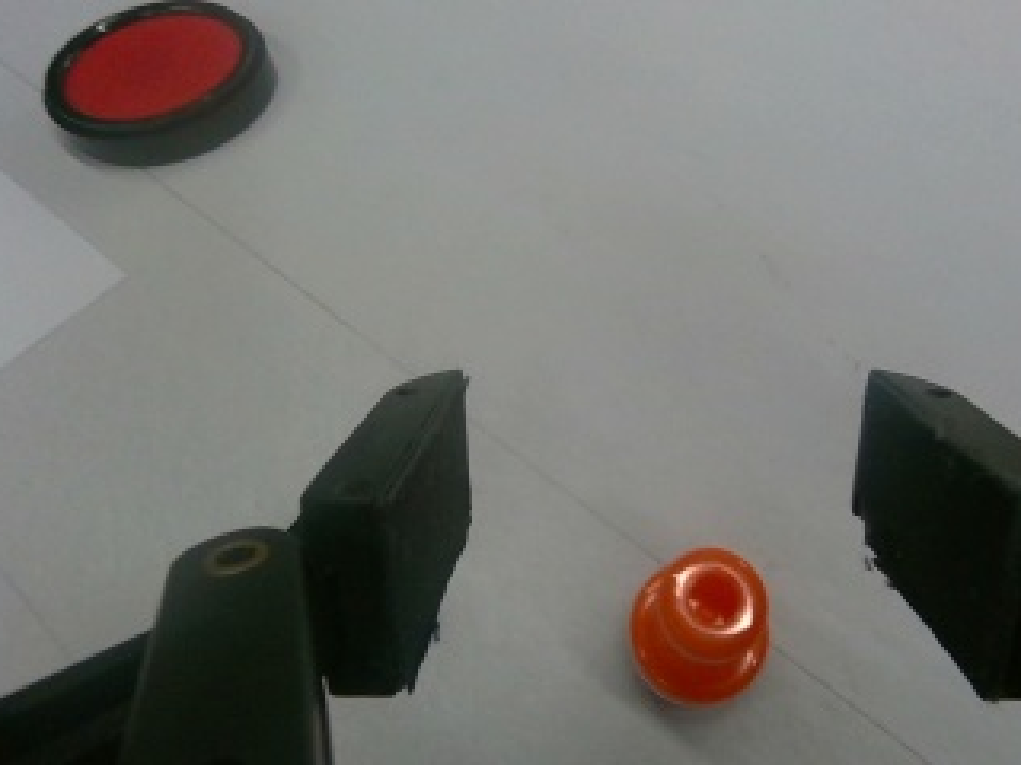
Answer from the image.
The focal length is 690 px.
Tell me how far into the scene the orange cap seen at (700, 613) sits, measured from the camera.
12.7 centimeters
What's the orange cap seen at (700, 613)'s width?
2.6 centimeters
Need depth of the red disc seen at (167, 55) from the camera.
22.5 centimeters
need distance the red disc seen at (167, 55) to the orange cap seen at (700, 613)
24.0 centimeters
